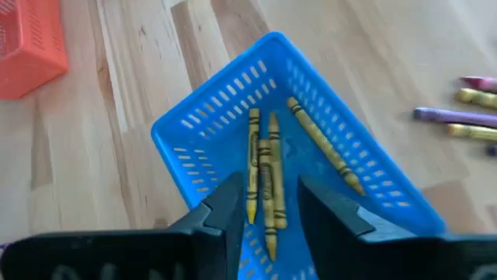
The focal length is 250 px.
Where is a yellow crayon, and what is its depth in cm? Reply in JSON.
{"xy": [306, 121], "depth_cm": 19.6}
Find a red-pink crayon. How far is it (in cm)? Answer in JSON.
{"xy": [484, 84], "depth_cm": 17.1}
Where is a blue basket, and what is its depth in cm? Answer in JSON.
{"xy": [200, 131], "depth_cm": 20.6}
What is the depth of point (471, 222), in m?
0.17
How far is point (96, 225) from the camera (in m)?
0.24
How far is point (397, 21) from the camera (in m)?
0.20
